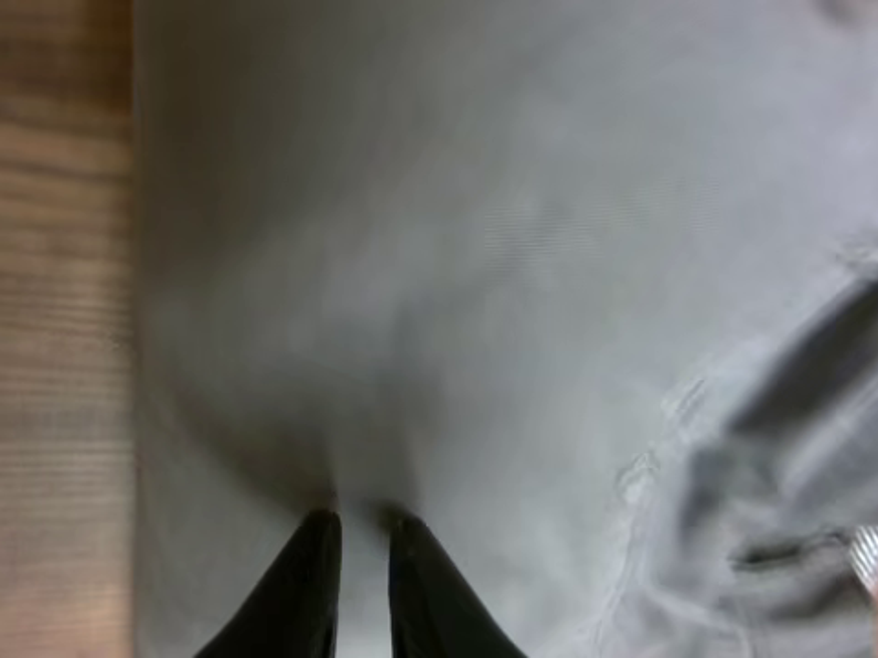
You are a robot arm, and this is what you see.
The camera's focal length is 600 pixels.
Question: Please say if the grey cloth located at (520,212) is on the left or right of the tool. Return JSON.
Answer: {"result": "right"}

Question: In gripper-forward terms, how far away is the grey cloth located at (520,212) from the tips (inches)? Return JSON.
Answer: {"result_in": 3.1}

